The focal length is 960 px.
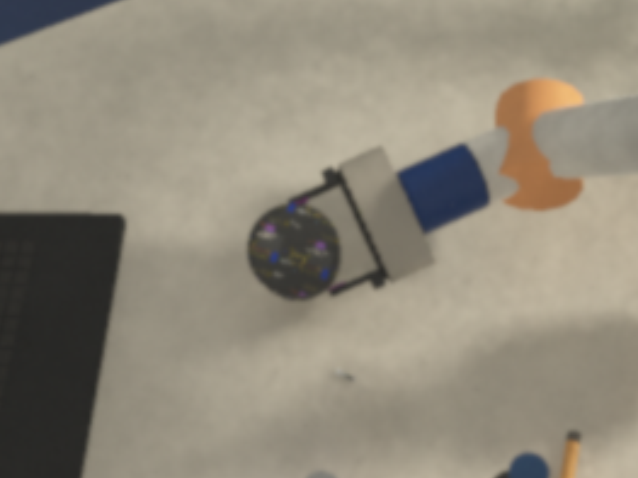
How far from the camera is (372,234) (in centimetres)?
94.3

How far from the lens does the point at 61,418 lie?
0.99m

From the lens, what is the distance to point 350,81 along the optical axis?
46.54 inches

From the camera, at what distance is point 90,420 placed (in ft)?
3.26

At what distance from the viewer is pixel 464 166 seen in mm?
932

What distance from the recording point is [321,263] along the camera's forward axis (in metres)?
0.91

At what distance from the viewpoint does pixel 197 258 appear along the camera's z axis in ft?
3.55
